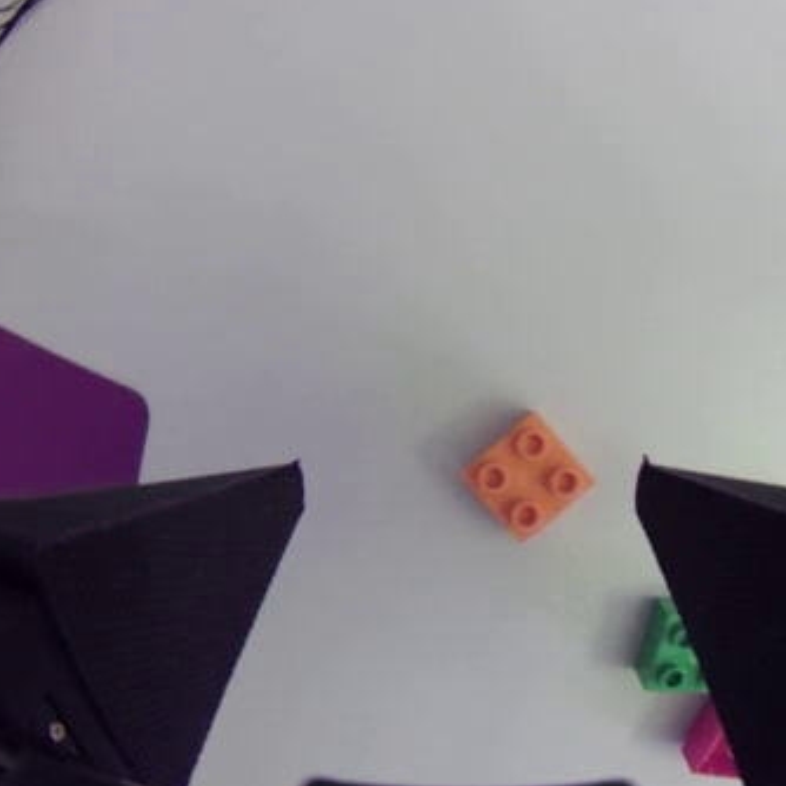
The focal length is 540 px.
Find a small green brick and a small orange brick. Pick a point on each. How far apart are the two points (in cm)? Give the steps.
Small green brick: at (669, 674), depth: about 14.7 cm
Small orange brick: at (528, 476), depth: about 16.4 cm
Difference in the image plane: about 8.7 cm
Depth difference = 16.4 - 14.7 = 1.7 cm
Total distance = sqrt(difference in the image plane^2 + depth difference^2) = sqrt(8.7^2 + 1.7^2) = 8.9 cm
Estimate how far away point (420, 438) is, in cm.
18.9
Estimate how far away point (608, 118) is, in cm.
19.8
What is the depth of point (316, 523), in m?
0.188
